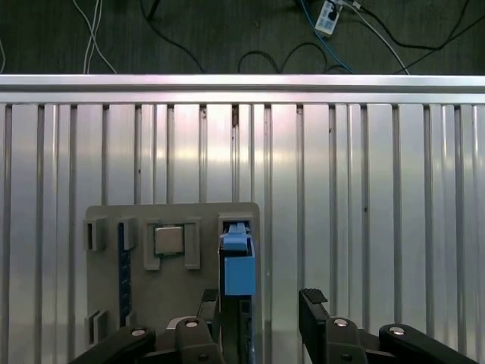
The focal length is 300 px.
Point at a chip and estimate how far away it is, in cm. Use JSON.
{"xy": [168, 240], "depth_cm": 34.8}
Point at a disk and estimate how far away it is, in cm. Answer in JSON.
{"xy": [239, 265], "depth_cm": 20.6}
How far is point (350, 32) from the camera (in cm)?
122.9
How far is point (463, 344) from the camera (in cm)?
36.7
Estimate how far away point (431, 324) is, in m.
0.37
